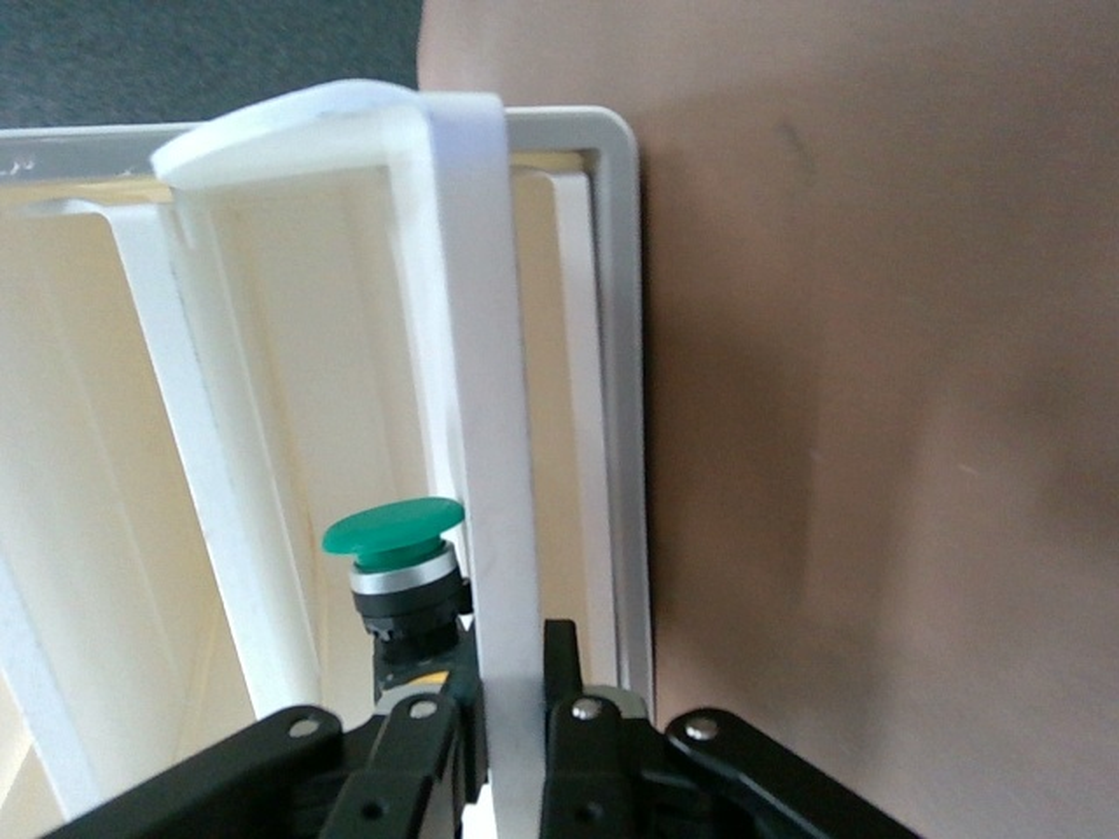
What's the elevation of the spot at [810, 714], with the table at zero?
0.000 m
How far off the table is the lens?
0.111 m
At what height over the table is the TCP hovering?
0.083 m
